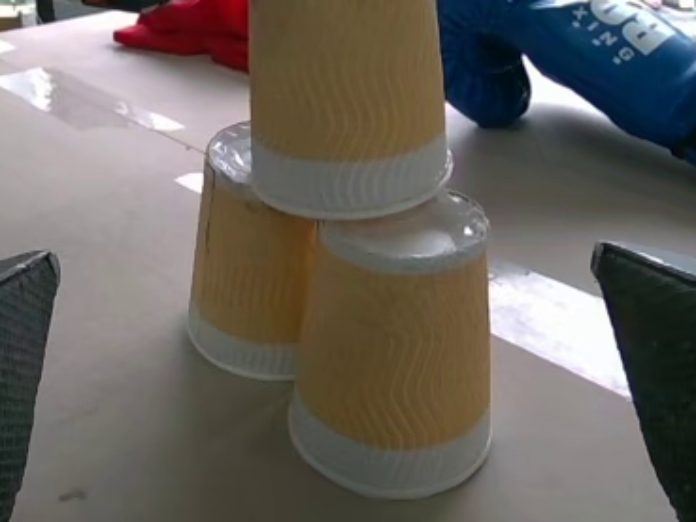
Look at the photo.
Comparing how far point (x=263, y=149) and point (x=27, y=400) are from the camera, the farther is point (x=263, y=149).
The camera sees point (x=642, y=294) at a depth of 9.4 cm.
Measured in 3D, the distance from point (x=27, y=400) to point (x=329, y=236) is 15.1 cm.
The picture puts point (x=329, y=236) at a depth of 23.1 cm.
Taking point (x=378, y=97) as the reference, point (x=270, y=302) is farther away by 6.2 cm.
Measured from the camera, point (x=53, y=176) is 42.9 cm away.
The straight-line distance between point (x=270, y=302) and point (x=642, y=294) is 19.4 cm.
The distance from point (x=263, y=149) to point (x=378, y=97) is 4.1 cm.
